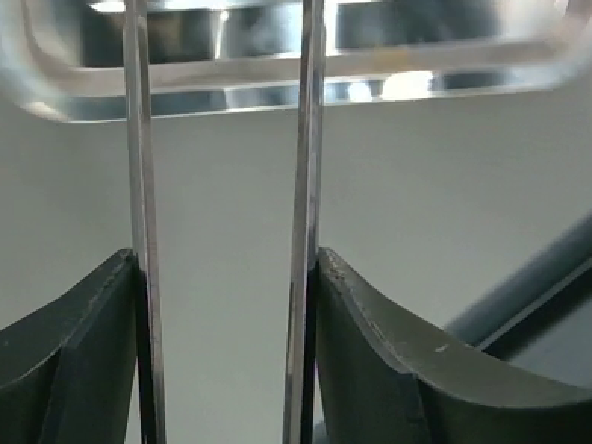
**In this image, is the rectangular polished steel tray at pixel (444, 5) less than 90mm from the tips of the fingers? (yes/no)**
no

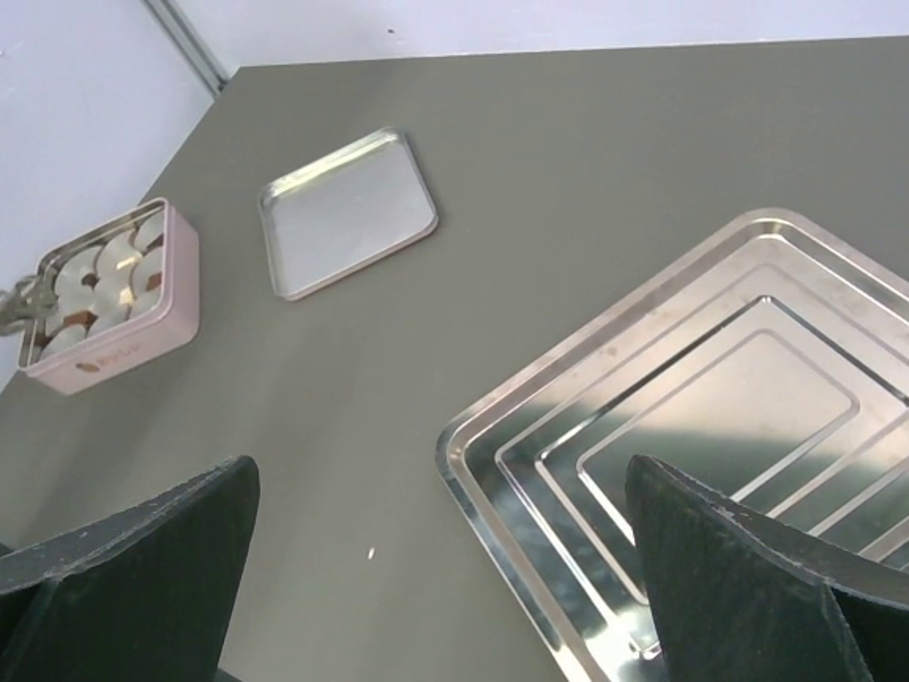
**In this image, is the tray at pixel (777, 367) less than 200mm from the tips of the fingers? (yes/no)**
no

